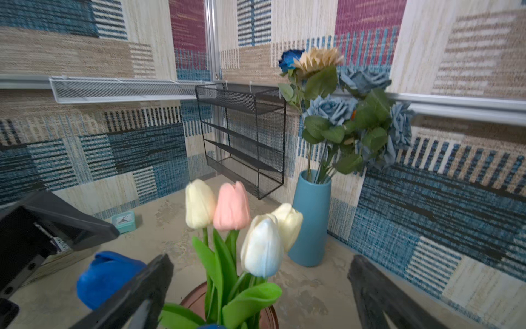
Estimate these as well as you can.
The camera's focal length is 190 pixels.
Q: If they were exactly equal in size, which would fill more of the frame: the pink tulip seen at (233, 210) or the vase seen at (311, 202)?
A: The pink tulip.
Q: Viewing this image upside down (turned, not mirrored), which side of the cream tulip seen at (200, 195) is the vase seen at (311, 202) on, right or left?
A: Left.
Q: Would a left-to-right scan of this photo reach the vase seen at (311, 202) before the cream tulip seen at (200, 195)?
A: No.
